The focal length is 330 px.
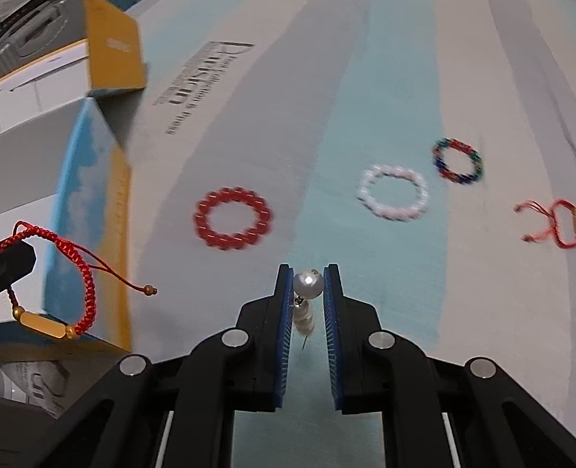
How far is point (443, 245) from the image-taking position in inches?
11.19

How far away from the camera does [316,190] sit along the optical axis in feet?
1.088

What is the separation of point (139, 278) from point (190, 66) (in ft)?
1.249

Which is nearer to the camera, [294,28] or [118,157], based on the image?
[118,157]

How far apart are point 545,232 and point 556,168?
0.115 metres

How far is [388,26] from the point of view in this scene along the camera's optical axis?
0.513m

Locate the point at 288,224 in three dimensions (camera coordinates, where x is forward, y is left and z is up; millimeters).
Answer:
(314, -1, 9)

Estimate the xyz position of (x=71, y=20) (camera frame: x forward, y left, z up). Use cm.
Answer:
(64.0, 64.4, 58.1)

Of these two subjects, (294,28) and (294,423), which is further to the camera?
(294,28)

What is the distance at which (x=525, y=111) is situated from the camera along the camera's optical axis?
37.0 cm

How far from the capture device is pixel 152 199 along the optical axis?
13.60 inches

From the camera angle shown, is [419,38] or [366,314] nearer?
[366,314]

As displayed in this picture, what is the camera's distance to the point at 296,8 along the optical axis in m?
0.587

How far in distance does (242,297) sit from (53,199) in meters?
0.302

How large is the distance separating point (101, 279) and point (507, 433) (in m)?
0.288

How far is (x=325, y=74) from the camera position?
440 millimetres

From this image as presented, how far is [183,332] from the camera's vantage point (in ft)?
0.893

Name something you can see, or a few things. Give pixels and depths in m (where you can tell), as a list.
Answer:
- white bead bracelet (392, 192)
- striped bedspread (490, 61): 0.440 m
- red bead bracelet (232, 219)
- multicolour bead bracelet (458, 161)
- pearl earring (307, 285): 0.123 m
